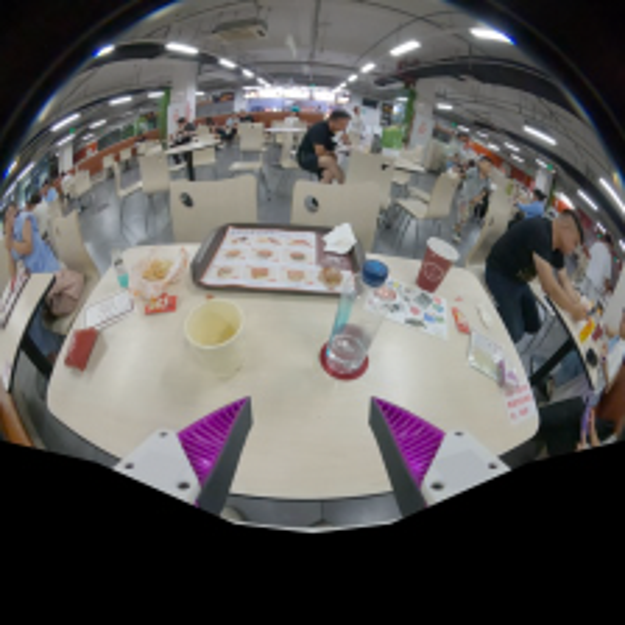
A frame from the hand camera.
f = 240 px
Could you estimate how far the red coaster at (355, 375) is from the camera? 41.1 cm or so.
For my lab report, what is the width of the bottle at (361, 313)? Best guess: 4.9 cm.
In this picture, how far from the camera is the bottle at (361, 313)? It's 28.7 cm away.
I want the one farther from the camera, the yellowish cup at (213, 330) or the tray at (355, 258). the tray
